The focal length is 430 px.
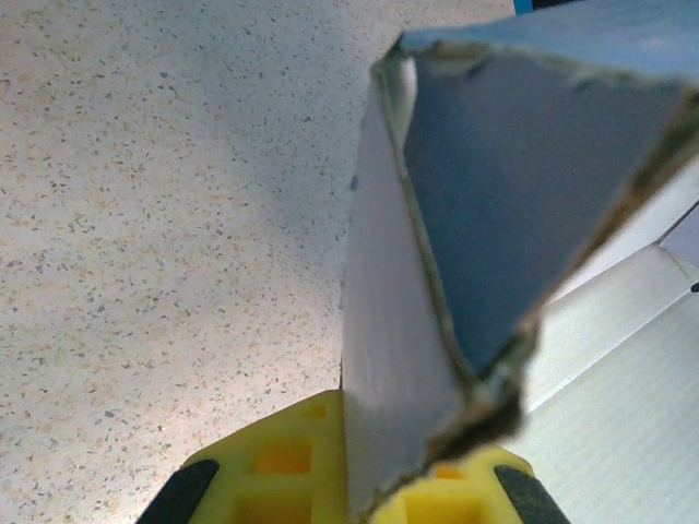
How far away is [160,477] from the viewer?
9.63 inches

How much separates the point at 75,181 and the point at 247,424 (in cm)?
18.0

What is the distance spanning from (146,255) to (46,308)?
0.057 m

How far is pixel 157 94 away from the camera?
26.6 centimetres

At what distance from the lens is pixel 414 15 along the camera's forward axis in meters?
0.437

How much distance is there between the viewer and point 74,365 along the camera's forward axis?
0.224 m

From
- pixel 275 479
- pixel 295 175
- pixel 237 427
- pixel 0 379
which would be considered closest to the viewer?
pixel 275 479

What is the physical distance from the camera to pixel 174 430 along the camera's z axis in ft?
0.827

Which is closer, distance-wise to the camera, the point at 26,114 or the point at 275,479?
the point at 275,479

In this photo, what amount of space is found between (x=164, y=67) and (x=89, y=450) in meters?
0.231

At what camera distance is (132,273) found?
247 mm

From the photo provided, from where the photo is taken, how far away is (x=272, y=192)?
311 mm

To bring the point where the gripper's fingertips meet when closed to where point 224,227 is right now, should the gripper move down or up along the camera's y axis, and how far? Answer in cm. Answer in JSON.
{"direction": "up", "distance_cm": 5.7}

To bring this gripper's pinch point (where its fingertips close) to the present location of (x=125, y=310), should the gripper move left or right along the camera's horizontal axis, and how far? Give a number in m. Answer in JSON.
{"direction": "left", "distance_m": 0.130}

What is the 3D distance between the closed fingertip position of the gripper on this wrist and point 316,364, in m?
0.232

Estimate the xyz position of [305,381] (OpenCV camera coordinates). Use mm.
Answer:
(-32, 88, 312)

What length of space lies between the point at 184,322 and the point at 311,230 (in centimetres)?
11.7

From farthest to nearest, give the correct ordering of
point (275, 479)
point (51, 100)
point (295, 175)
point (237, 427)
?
point (295, 175) → point (237, 427) → point (51, 100) → point (275, 479)

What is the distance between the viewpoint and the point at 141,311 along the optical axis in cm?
24.8

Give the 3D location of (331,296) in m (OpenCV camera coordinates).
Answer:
(-0.014, 0.027, 0.335)

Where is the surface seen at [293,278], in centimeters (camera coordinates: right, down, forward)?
(-4.1, 1.3, 31.4)

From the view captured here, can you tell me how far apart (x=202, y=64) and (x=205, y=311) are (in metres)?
0.166

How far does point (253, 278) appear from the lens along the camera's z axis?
29.5 centimetres

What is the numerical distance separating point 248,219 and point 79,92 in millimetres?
121

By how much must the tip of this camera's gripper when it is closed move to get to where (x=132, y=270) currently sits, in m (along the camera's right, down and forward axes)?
(-0.128, -0.029, 0.154)

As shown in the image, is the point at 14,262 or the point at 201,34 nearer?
the point at 14,262

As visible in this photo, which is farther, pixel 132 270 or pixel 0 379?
pixel 132 270
